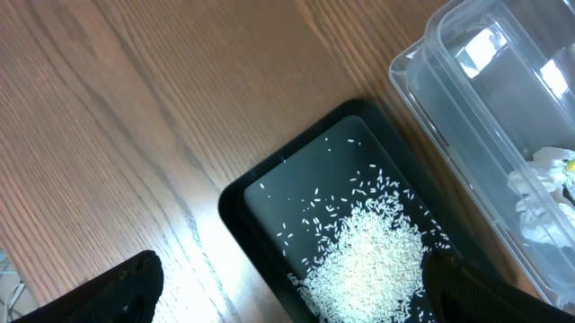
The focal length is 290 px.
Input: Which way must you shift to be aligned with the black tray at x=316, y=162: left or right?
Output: right
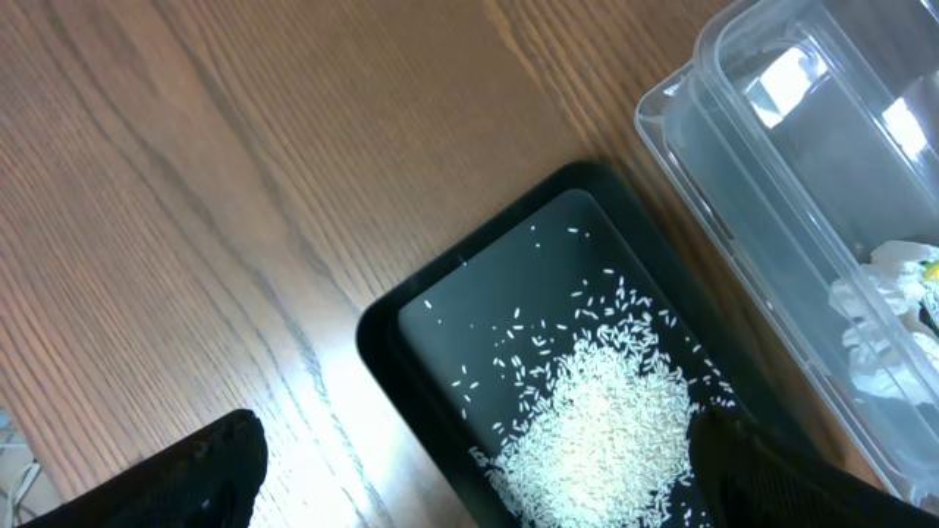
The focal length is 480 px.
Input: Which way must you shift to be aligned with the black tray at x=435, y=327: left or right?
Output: left
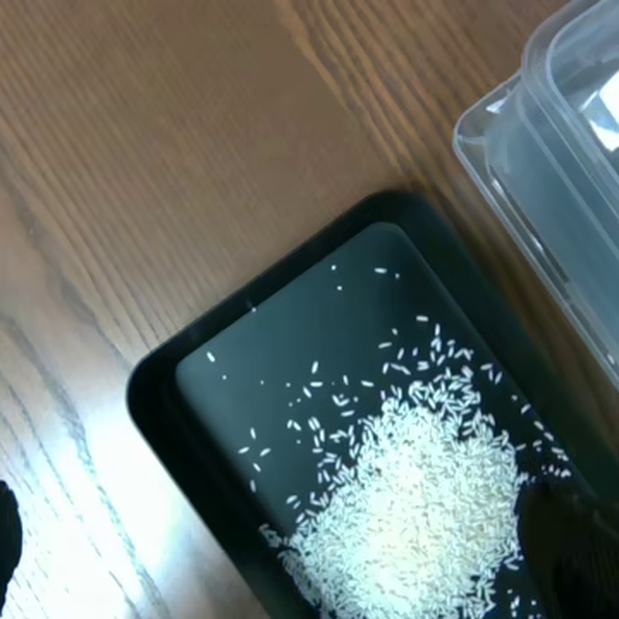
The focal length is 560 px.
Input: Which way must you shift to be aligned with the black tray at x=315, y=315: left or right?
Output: right
